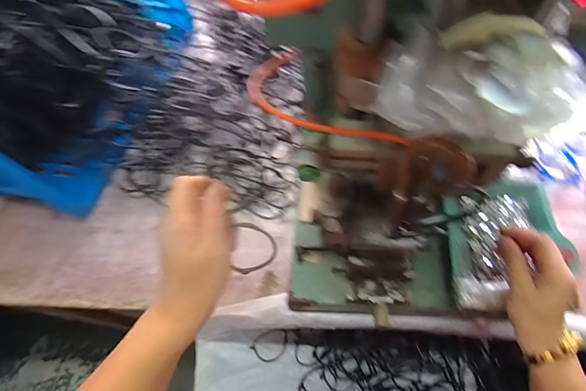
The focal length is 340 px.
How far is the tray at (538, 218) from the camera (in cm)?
45.8
